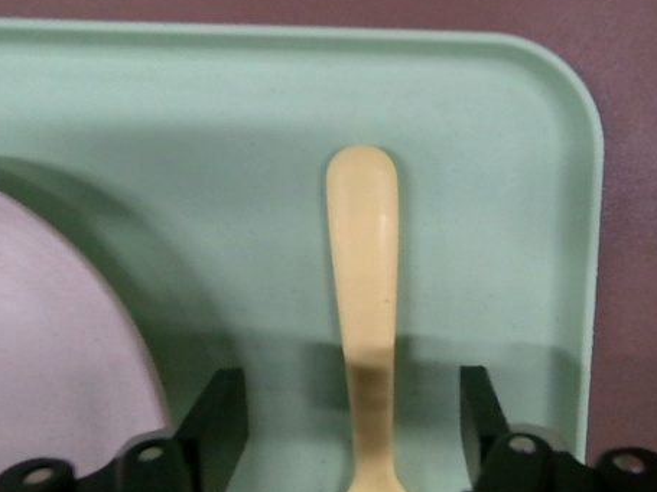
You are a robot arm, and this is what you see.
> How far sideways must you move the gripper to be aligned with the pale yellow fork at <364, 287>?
From here, 4 millimeters right.
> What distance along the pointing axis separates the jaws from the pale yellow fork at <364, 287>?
Around 6 millimeters forward.
